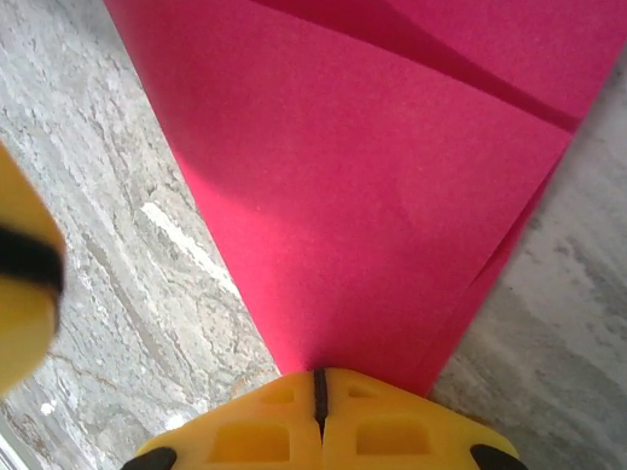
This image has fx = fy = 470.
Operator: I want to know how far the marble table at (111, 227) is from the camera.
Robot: 118 millimetres
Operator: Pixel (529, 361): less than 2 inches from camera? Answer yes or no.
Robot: No
